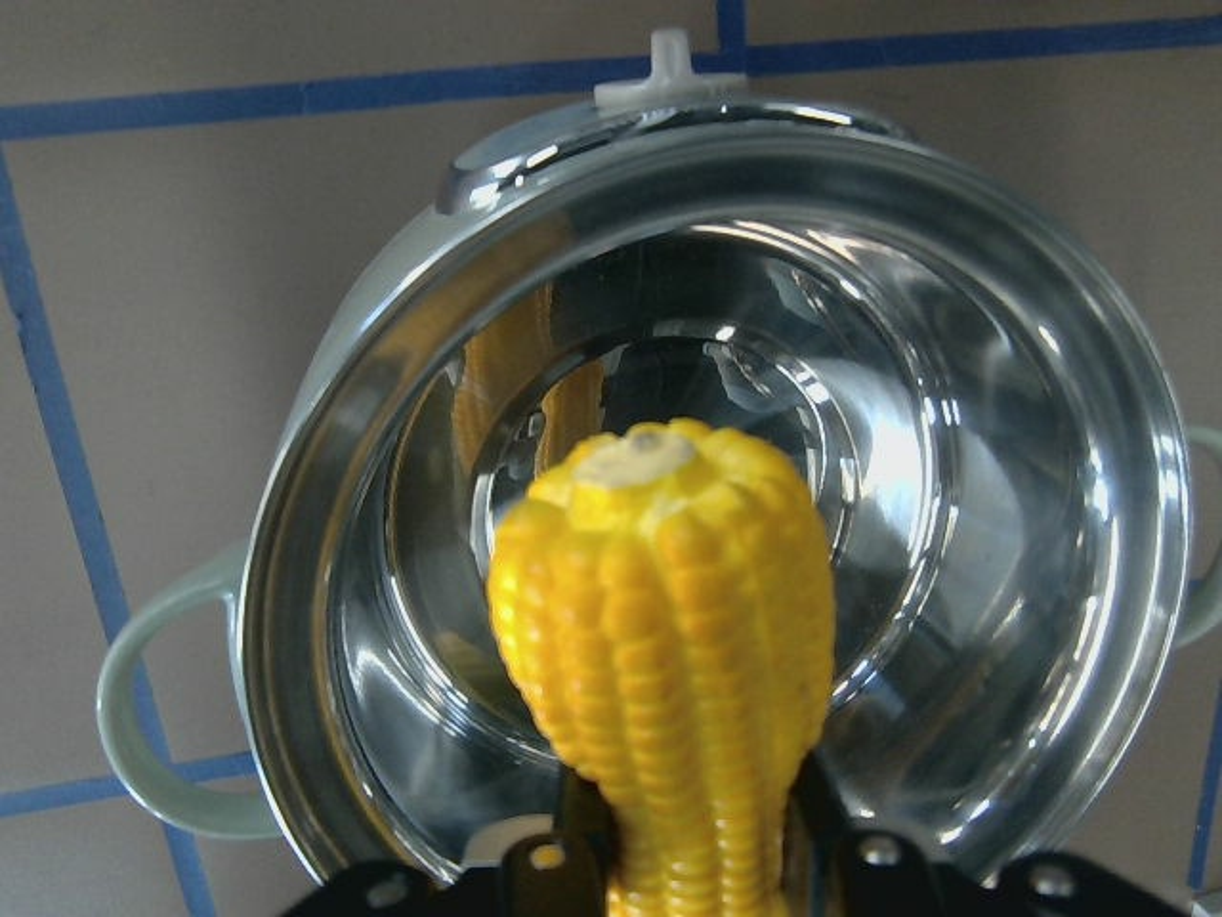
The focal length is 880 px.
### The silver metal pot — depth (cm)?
26.8 centimeters.

